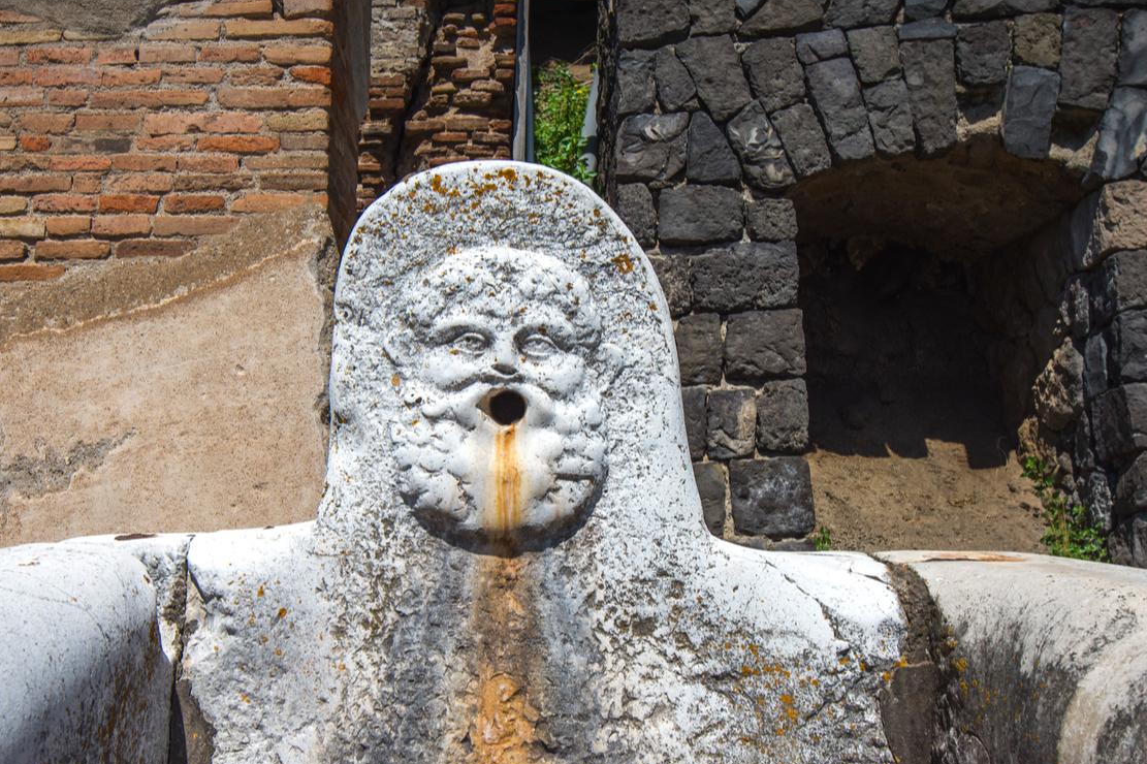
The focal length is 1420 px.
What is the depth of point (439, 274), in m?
1.110
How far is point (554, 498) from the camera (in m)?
1.092
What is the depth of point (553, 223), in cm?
111.8
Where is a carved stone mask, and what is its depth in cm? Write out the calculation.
Position in the image: (498, 398)
Opposite edges: (494, 249), (501, 550)
Size in the image = √((501 - 494)² + (550 - 249)²) = 301 px
Physical size ≈ 23.4 cm
Distance = focal length · physical size / size in the image = 1420 · 23.4 / 301 = 110.4 cm
